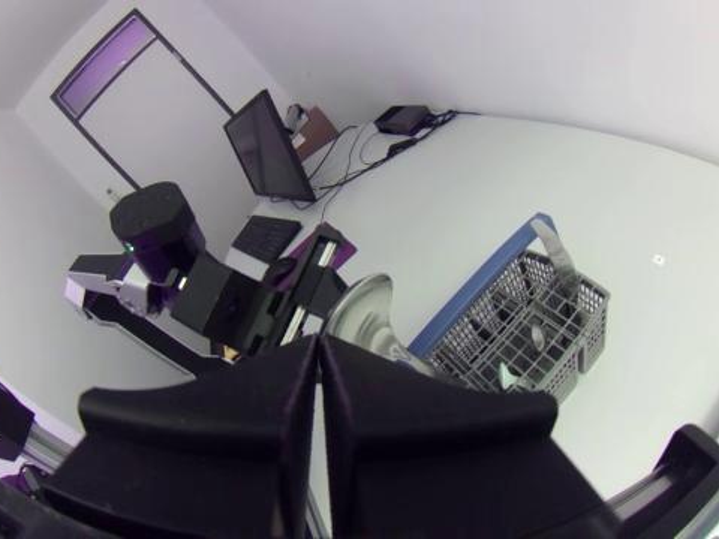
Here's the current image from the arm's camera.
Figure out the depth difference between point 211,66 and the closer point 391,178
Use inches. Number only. 47.5
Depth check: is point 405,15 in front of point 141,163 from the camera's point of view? Yes.
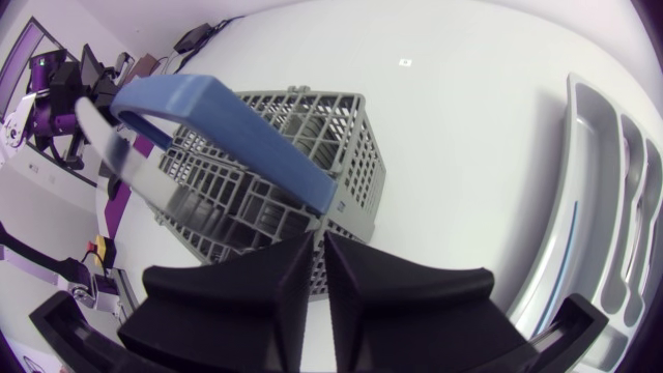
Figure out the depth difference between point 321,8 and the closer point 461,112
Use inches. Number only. 9.8
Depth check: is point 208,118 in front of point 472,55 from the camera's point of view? Yes.
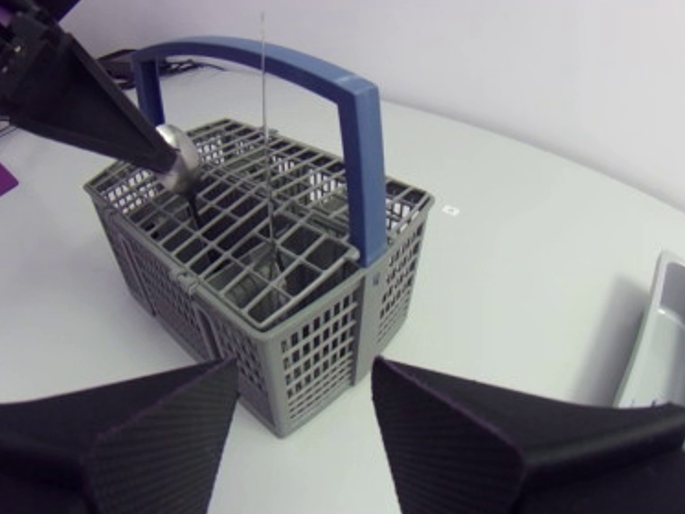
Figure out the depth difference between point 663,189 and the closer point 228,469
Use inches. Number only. 10.9
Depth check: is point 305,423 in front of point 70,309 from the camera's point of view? Yes.
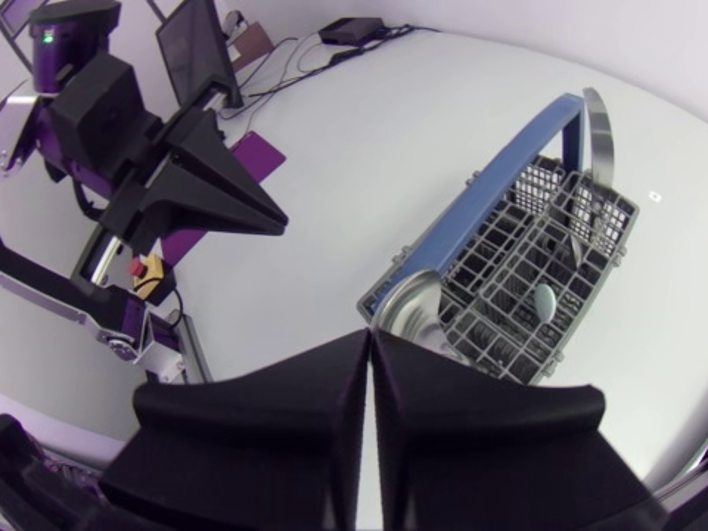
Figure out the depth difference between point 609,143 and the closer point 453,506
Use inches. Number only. 4.8
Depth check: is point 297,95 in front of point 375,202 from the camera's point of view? No.
